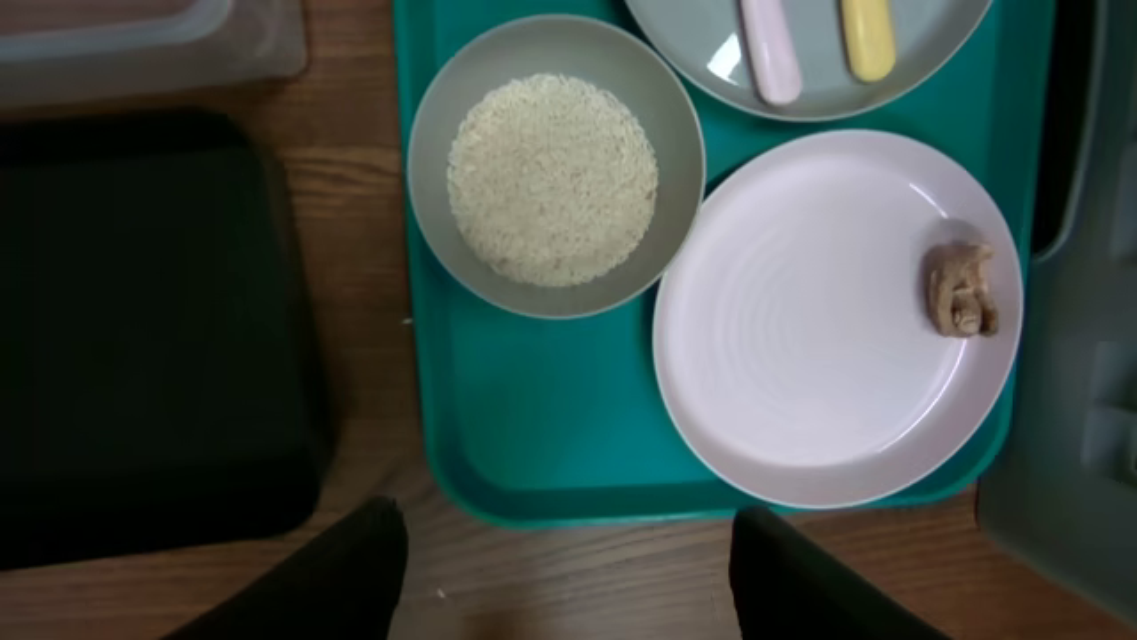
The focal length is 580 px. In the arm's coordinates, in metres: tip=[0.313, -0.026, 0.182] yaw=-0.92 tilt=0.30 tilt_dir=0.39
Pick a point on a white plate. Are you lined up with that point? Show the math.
White plate: pixel (826, 400)
Where the gripper would land: (536, 322)
Gap right in the image ≈ 0.153 m
Gap up in the image ≈ -0.041 m
Image right, in the arm's axes = (cos(yaw), sin(yaw)) = (cos(-0.92), sin(-0.92)) = (0.606, -0.796)
Image up, in the arm's axes = (-sin(yaw), cos(yaw)) = (0.796, 0.606)
Move = gap right * image right + gap up * image up = 0.153 * (0.606, -0.796) + (-0.041) * (0.796, 0.606) = (0.060, -0.147) m
Target = tip + move = (0.313, -0.026) + (0.060, -0.147) = (0.373, -0.173) m
Distance to move = sqrt(0.060^2 + (-0.147)^2) = 0.159 m
Lined up (within 0.02 m)? 0.159 >= 0.02, so no
